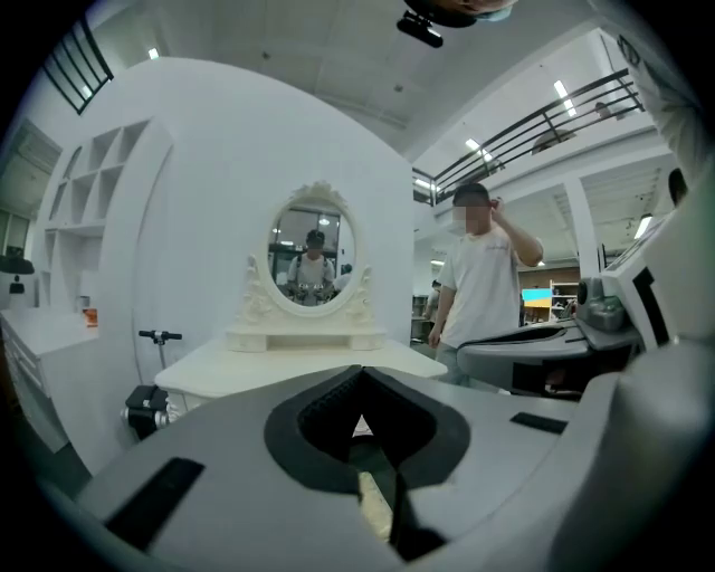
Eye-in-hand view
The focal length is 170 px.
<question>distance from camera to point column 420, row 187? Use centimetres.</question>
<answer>300 centimetres from the camera.</answer>
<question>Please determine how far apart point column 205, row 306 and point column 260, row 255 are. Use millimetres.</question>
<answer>That's roughly 334 millimetres.</answer>
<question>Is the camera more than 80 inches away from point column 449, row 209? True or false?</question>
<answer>true</answer>
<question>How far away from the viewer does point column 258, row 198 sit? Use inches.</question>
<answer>26 inches, roughly.</answer>
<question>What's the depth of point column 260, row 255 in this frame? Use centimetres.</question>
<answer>Close to 66 centimetres.</answer>
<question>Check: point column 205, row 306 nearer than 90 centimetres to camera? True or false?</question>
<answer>true</answer>
